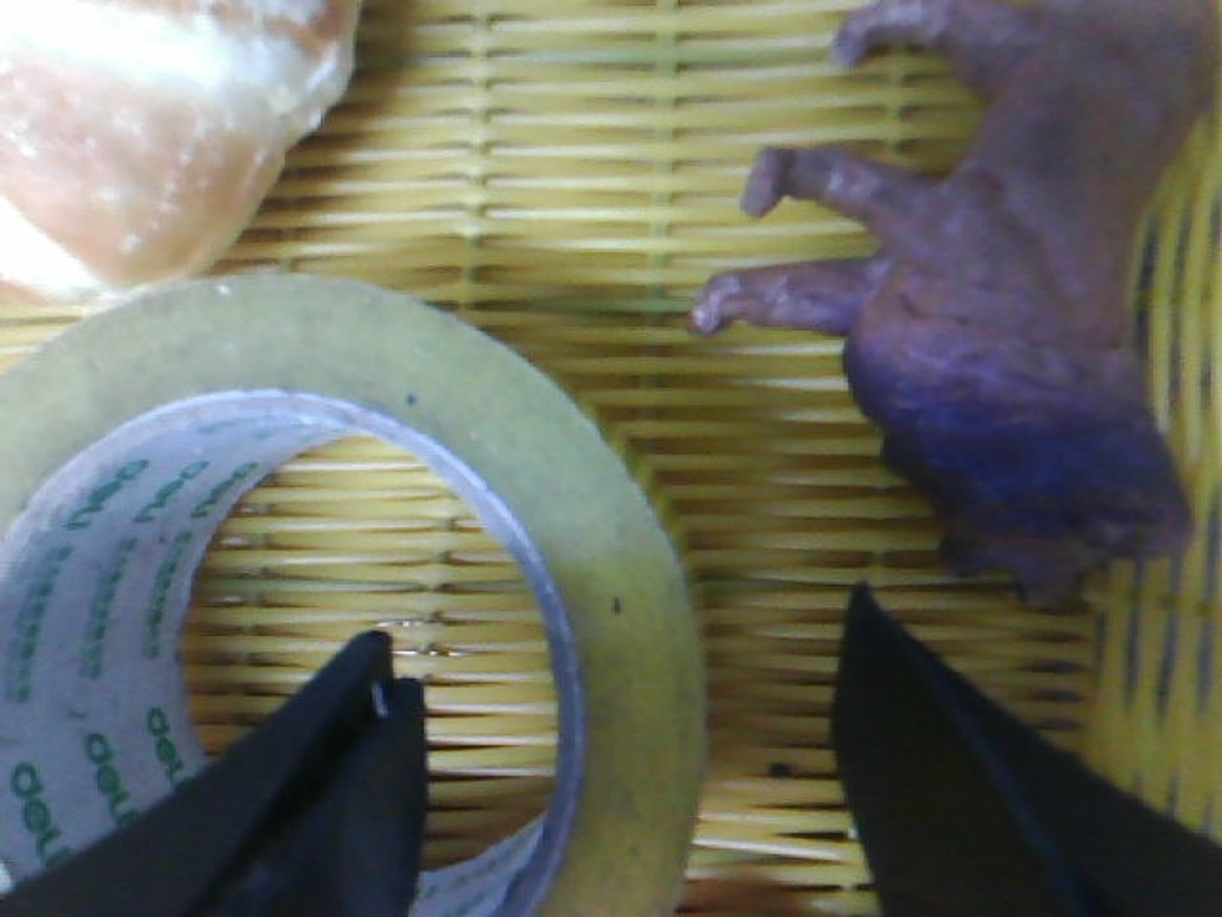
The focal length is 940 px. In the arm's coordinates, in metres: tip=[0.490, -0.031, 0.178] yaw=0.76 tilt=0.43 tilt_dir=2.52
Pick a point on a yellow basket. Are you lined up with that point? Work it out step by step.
Yellow basket: at (527, 167)
Going straight down, the gripper lands at: (629, 694)
Offset right in the image ≈ -0.018 m
Offset up in the image ≈ 0.082 m
Image right, in the arm's axes = (cos(yaw), sin(yaw)) = (cos(0.76), sin(0.76)) = (0.725, 0.689)
Image up, in the arm's axes = (-sin(yaw), cos(yaw)) = (-0.689, 0.725)
Move = offset right * image right + offset up * image up = -0.018 * (0.725, 0.689) + 0.082 * (-0.689, 0.725) = (-0.070, 0.047) m
Target = tip + move = (0.490, -0.031) + (-0.070, 0.047) = (0.420, 0.016) m
Distance to move = sqrt((-0.070)^2 + 0.047^2) = 0.084 m
Lined up (within 0.02 m)? 0.084 >= 0.02, so no
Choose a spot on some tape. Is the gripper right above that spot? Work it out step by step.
Tape: at (155, 411)
Going straight down, the gripper lands at: (629, 694)
Offset right in the image ≈ -0.059 m
Offset up in the image ≈ 0.037 m
Image right, in the arm's axes = (cos(yaw), sin(yaw)) = (cos(0.76), sin(0.76)) = (0.725, 0.689)
Image up, in the arm's axes = (-sin(yaw), cos(yaw)) = (-0.689, 0.725)
Move = offset right * image right + offset up * image up = -0.059 * (0.725, 0.689) + 0.037 * (-0.689, 0.725) = (-0.068, -0.014) m
Target = tip + move = (0.490, -0.031) + (-0.068, -0.014) = (0.422, -0.045) m
Distance to move = sqrt((-0.068)^2 + (-0.014)^2) = 0.069 m
Lined up (within 0.02 m)? 0.069 >= 0.02, so no
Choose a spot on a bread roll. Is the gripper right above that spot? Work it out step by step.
Bread roll: at (155, 113)
Going straight down, the gripper lands at: (629, 694)
Offset right in the image ≈ -0.063 m
Offset up in the image ≈ 0.079 m
Image right, in the arm's axes = (cos(yaw), sin(yaw)) = (cos(0.76), sin(0.76)) = (0.725, 0.689)
Image up, in the arm's axes = (-sin(yaw), cos(yaw)) = (-0.689, 0.725)
Move = offset right * image right + offset up * image up = -0.063 * (0.725, 0.689) + 0.079 * (-0.689, 0.725) = (-0.100, 0.014) m
Target = tip + move = (0.490, -0.031) + (-0.100, 0.014) = (0.390, -0.017) m
Distance to move = sqrt((-0.100)^2 + 0.014^2) = 0.101 m
Lined up (within 0.02 m)? 0.101 >= 0.02, so no
